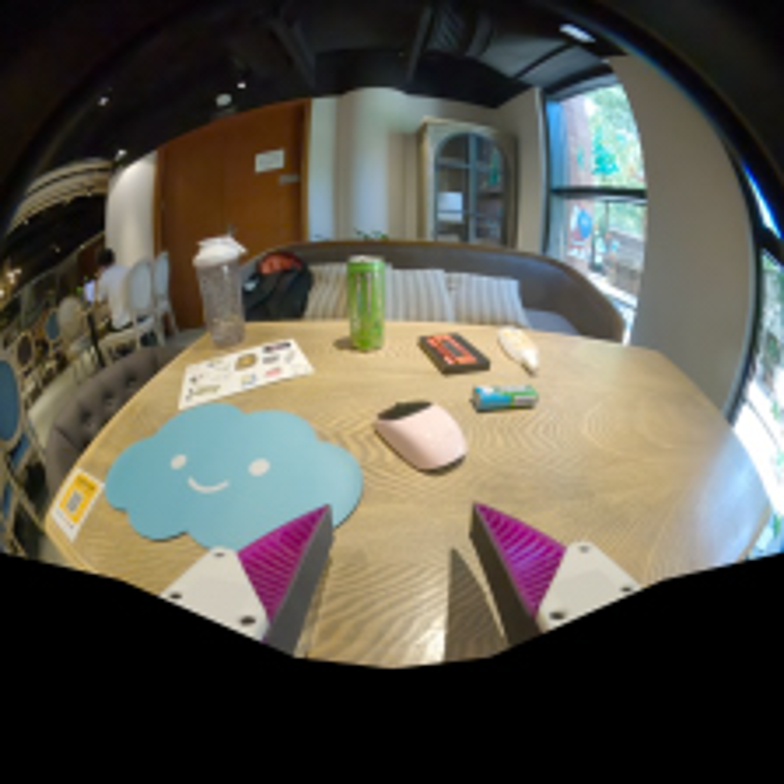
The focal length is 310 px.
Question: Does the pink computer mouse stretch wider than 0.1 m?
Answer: No.

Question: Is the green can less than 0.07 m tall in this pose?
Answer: No.

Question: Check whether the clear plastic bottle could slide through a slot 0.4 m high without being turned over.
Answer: Yes.

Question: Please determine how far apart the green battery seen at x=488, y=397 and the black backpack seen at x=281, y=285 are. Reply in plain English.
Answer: Measured point to point, the green battery seen at x=488, y=397 and the black backpack seen at x=281, y=285 are 1.240 m apart.

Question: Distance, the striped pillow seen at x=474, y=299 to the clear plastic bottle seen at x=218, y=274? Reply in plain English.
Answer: The distance from the striped pillow seen at x=474, y=299 to the clear plastic bottle seen at x=218, y=274 is 1.030 m.

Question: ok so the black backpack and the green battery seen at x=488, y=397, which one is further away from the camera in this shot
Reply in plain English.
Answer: Of the black backpack and the green battery seen at x=488, y=397, the one with the larger depth is the black backpack.

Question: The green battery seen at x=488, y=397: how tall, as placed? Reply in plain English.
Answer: The green battery seen at x=488, y=397 stands 0.023 m high.

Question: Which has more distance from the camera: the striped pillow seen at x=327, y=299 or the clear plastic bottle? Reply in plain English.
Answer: Checking the clear plastic bottle against the striped pillow seen at x=327, y=299, the farther from the camera turns out to be the striped pillow.

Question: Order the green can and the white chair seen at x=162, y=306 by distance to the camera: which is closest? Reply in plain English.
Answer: Depth-wise, of the green can and the white chair seen at x=162, y=306, the nearer is the green can.

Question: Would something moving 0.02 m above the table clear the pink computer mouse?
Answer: No.

